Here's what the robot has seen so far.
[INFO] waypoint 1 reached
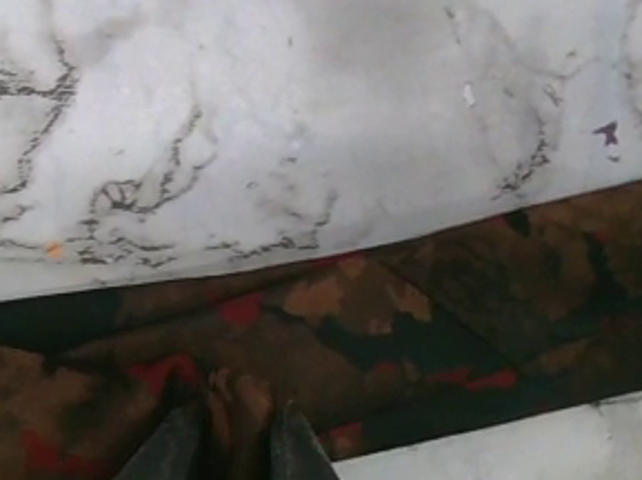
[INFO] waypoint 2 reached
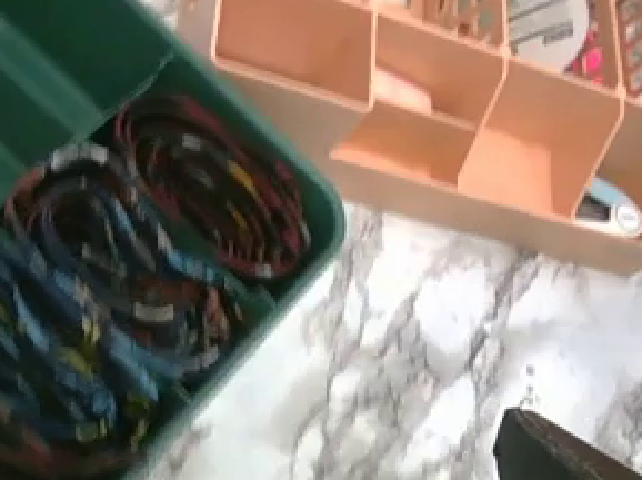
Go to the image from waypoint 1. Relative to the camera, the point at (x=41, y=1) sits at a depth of 0.15 m.
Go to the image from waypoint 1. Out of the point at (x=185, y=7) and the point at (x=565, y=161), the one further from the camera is the point at (x=565, y=161).
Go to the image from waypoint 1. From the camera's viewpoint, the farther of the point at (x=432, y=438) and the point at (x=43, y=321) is the point at (x=432, y=438).
